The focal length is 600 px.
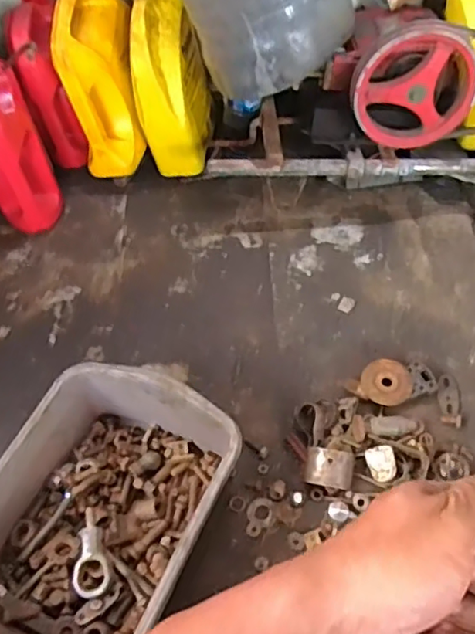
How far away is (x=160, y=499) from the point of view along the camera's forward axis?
76.9cm

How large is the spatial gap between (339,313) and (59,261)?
0.482 metres

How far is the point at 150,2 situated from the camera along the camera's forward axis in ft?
3.039

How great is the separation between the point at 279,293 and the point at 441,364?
0.882 feet

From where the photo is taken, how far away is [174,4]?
0.952m

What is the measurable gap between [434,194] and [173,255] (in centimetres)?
46.2

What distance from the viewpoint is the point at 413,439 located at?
2.618 feet

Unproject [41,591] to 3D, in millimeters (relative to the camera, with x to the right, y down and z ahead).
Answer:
(-230, 322, 705)

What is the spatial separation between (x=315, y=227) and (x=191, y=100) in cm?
30.0

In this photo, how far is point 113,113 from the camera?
1.011 meters

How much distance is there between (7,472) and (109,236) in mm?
472

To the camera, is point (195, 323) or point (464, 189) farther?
point (464, 189)

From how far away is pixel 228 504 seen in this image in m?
0.782

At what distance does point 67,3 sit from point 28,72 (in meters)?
0.126

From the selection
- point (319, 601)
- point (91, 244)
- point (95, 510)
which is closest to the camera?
point (319, 601)

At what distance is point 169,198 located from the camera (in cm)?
108.4

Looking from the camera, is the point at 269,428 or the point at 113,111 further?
the point at 113,111

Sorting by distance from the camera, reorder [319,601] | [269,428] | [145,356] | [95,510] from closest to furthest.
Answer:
[319,601]
[95,510]
[269,428]
[145,356]

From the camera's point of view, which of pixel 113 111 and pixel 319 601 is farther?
pixel 113 111

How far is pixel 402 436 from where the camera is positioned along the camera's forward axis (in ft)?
2.604

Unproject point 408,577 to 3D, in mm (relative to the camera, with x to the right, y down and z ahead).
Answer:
(70, 107, 245)

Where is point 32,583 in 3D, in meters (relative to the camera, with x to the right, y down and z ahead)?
(-0.242, 0.315, 0.711)

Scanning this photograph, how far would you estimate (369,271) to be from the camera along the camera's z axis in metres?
0.971
